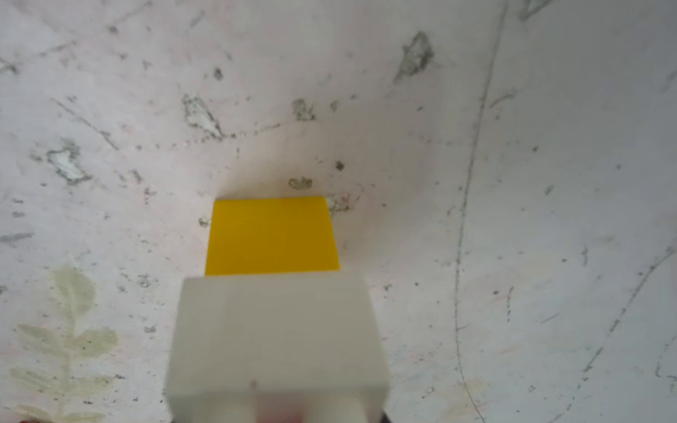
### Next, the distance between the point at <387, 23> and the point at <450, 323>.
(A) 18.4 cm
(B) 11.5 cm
(B) 11.5 cm

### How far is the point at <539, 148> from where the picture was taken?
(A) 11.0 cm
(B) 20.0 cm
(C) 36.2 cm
(A) 11.0 cm

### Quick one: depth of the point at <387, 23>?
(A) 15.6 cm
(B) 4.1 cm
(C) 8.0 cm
(C) 8.0 cm

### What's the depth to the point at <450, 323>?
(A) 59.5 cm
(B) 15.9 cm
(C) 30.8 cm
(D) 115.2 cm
(B) 15.9 cm

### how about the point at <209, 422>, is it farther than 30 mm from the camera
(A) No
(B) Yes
(B) Yes

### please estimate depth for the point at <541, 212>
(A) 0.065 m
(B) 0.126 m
(B) 0.126 m

